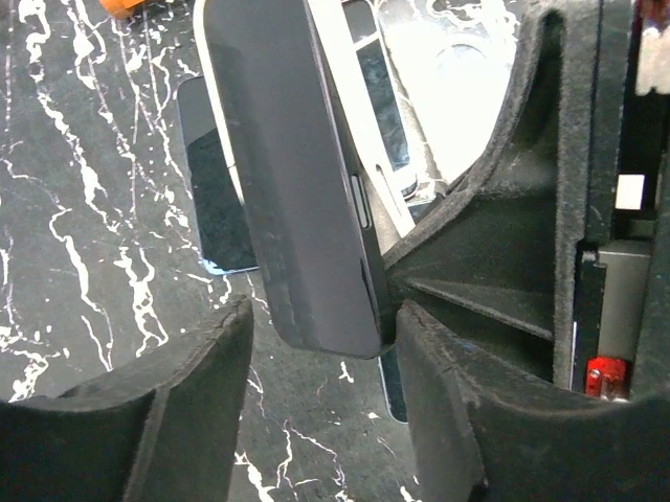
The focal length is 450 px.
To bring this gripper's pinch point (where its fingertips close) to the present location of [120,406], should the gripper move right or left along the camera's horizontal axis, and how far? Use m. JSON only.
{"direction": "left", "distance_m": 0.026}

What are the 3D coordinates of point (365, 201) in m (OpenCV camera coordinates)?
(0.010, -0.015, 0.140)

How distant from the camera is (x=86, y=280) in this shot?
345 mm

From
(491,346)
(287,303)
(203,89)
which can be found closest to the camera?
(491,346)

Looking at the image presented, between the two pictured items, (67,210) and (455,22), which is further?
(67,210)

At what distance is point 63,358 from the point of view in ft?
1.133

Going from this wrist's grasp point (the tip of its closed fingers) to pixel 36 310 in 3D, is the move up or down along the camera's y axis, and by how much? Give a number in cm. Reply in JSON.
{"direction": "down", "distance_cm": 2.7}

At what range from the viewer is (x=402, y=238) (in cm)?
14.1

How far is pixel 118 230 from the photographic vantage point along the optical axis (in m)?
0.343

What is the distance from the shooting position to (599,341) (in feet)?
0.342

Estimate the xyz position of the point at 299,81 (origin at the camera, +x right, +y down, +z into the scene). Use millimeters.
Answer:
(-11, -53, 142)

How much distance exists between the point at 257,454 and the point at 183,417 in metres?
0.266

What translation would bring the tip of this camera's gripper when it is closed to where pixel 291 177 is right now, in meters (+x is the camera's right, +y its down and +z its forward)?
(-0.010, -0.044, 0.002)

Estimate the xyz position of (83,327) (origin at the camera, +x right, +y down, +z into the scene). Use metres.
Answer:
(-0.194, 0.059, 0.344)

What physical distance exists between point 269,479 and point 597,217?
30.4 cm

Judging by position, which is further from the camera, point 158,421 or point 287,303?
point 287,303

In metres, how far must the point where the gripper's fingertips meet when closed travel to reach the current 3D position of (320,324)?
0.012

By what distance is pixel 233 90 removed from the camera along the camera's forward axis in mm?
160

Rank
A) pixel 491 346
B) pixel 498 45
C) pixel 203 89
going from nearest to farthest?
pixel 491 346, pixel 498 45, pixel 203 89

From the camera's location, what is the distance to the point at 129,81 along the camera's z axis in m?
0.347

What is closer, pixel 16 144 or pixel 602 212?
pixel 602 212

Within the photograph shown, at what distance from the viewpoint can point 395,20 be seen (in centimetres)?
32.2

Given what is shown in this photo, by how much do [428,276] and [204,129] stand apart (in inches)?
10.02

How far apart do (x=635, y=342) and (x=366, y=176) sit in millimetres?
83

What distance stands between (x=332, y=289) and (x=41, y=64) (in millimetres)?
353

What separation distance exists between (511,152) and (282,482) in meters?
0.300

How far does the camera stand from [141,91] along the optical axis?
0.346 m
